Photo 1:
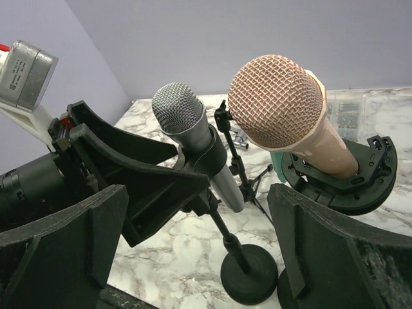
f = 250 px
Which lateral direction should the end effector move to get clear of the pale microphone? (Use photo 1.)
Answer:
left
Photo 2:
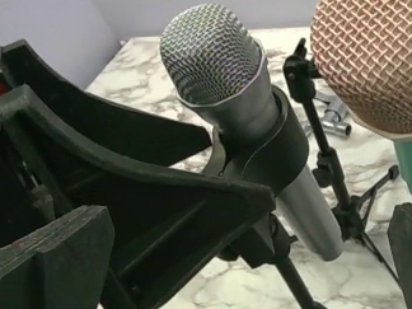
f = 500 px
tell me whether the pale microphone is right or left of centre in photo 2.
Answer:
right
